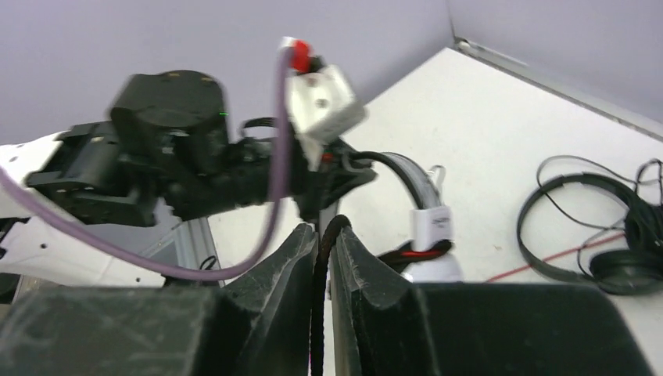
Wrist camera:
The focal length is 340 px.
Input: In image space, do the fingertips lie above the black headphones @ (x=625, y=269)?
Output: Yes.
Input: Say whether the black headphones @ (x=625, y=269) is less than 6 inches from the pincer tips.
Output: No.
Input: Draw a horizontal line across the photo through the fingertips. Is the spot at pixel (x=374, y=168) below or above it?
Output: Above.
